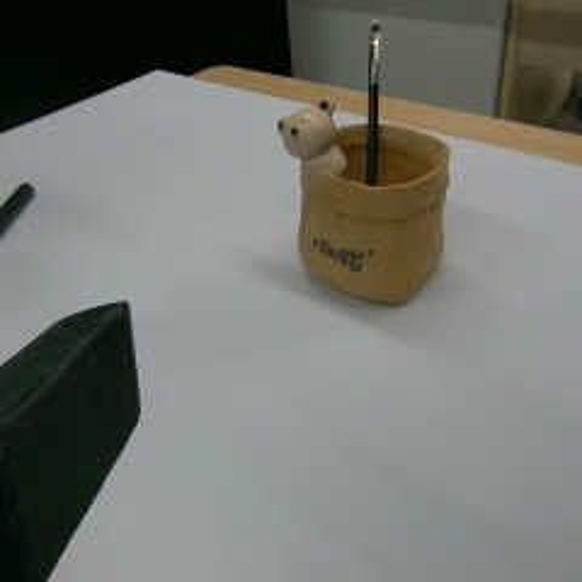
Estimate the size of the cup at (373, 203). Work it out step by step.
Real size ≈ 10.0 cm
Edge pixels: (365, 299), (381, 126)
Apparent size = √((381 - 365)² + (299 - 126)²) = 174 px
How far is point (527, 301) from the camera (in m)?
0.290
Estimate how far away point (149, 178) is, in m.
0.445
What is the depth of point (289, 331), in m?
0.290
